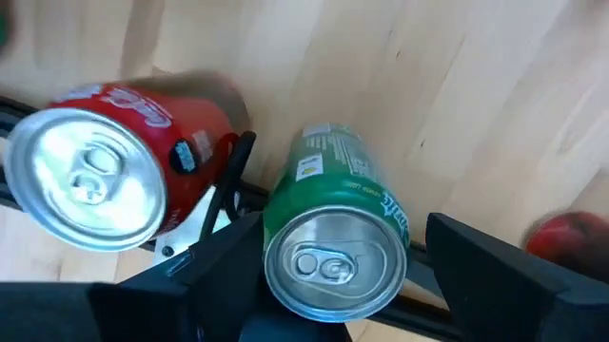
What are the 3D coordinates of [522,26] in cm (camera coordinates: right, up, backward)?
(13.7, 9.4, -19.4)

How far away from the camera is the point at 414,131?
0.725 ft

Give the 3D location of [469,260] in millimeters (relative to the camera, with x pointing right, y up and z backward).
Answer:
(42, -22, -78)

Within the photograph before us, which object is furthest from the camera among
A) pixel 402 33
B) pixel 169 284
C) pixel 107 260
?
pixel 107 260

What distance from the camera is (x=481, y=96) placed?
0.211 metres

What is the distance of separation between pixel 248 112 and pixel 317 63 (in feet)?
0.192

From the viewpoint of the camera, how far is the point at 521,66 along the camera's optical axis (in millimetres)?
203

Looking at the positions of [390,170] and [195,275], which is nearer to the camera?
[195,275]

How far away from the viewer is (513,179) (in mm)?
233

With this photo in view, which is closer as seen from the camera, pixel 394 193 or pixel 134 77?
pixel 134 77

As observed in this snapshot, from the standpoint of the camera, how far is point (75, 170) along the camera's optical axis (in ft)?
0.344

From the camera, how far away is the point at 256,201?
0.232m

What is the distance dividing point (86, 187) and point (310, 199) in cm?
7.9

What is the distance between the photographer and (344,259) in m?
0.115

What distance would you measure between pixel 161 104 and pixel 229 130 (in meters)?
0.056

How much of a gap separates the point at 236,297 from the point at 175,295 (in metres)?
0.029

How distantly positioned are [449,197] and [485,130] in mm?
56

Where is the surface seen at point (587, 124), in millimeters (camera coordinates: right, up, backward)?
(199, 35, -216)

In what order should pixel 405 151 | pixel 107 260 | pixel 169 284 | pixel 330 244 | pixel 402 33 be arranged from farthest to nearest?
pixel 107 260, pixel 405 151, pixel 402 33, pixel 330 244, pixel 169 284

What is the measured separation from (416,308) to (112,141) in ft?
0.893

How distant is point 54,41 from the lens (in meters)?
0.201

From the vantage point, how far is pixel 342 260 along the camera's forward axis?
0.377ft

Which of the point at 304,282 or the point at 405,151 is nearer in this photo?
the point at 304,282
